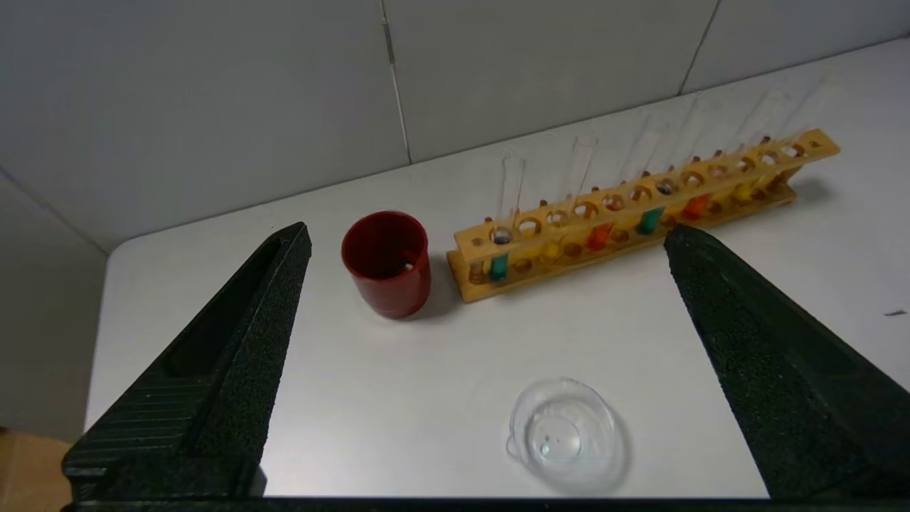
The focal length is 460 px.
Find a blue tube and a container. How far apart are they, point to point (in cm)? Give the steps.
Blue tube: pixel (500, 267), depth ≈ 48.0 cm
Container: pixel (566, 434), depth ≈ 42.1 cm
Offset in the image plane ≈ 16.2 cm
Depth offset = 48.0 − 42.1 = 5.9 cm
Straight-line distance = √(offset in the image plane² + depth offset²) = √(16.2² + 5.9²) = 17.2 cm
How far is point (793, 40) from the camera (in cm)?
63.6
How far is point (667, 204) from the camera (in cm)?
46.0
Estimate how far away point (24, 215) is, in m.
0.516
